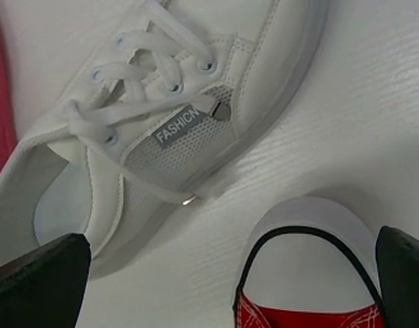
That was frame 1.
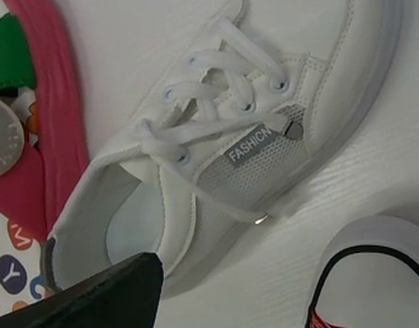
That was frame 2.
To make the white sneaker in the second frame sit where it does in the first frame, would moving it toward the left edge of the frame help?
yes
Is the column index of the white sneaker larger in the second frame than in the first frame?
yes
